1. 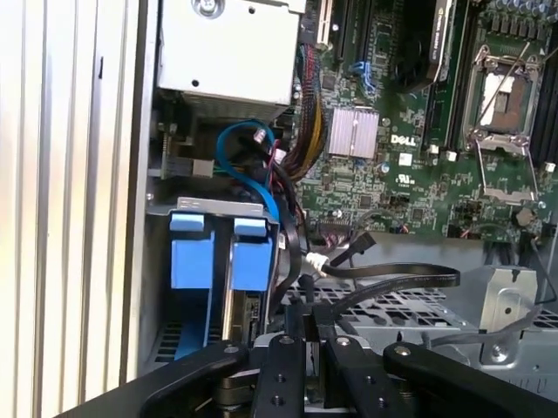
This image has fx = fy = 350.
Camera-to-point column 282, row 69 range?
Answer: 16.4cm
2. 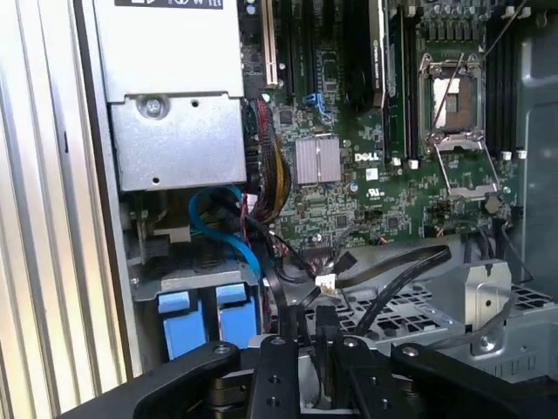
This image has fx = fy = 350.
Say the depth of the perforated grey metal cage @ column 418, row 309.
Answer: 34.1cm
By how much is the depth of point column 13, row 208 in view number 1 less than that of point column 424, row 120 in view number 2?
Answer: 5.8cm
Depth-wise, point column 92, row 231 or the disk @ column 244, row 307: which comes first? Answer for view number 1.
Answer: The disk @ column 244, row 307
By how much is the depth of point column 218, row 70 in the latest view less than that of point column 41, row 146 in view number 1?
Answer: 12.6cm
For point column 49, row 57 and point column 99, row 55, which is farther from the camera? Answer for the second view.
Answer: Point column 49, row 57
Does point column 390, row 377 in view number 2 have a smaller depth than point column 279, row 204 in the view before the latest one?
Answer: Yes
